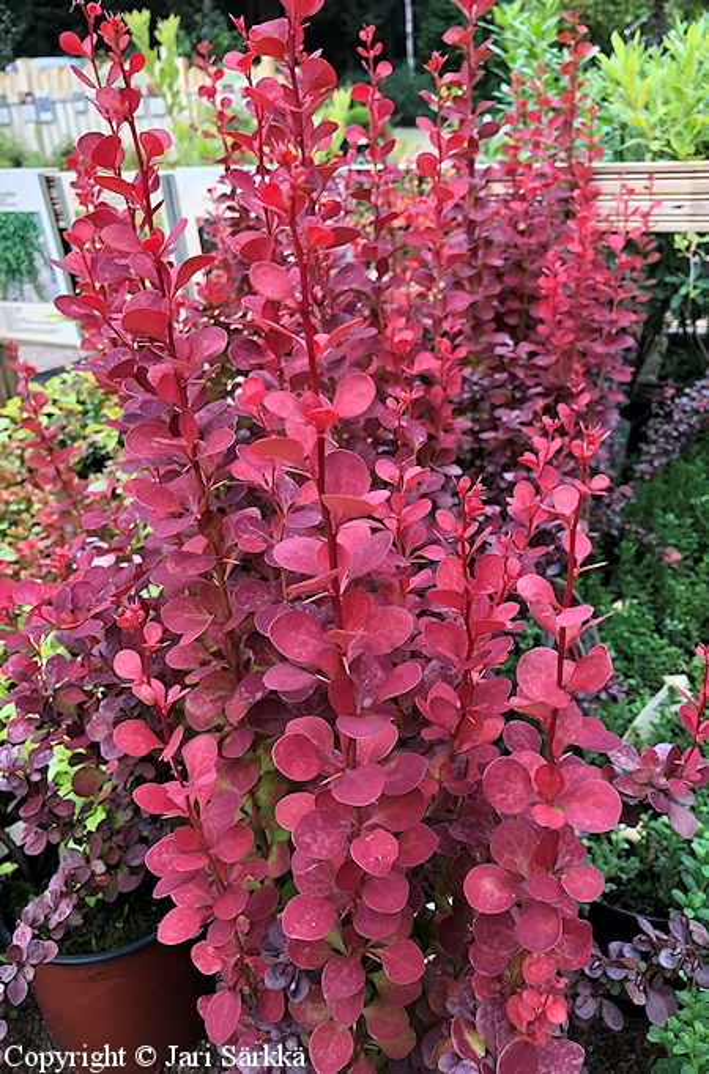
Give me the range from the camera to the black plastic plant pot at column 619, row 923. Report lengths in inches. Roughly 44.6 in.
